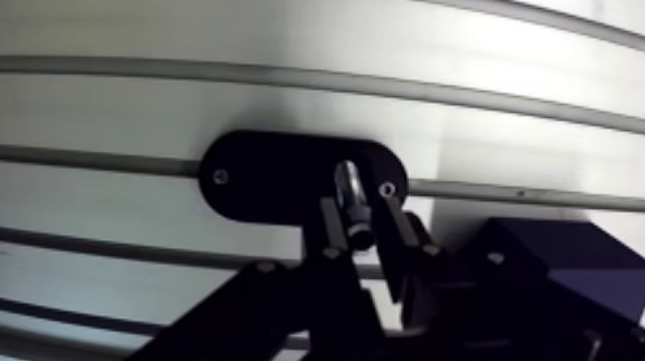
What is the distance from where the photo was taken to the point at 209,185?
0.236 metres

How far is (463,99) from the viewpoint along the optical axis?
0.834 feet

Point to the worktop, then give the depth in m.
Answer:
(242, 25), 0.229 m

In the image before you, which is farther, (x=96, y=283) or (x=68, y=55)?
(x=96, y=283)

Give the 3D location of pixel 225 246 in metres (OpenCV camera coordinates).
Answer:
(-0.051, 0.035, 0.259)

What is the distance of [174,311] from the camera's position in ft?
0.878

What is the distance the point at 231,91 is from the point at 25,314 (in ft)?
0.632

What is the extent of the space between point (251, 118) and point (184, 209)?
0.194ft

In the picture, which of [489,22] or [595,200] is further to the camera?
[595,200]

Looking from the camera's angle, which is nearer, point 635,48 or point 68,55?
point 68,55

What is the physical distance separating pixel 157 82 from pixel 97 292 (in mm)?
127

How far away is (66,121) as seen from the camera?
0.233 meters

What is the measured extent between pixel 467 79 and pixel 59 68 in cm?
21.3

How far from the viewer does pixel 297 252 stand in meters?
0.264

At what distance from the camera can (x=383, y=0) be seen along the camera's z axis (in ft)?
0.759

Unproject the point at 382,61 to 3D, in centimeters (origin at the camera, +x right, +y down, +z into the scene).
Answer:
(3.0, -5.8, 24.0)

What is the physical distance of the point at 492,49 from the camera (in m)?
0.243

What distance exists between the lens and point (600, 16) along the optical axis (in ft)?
0.795

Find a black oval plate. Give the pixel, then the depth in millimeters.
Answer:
[255, 169], 236 millimeters
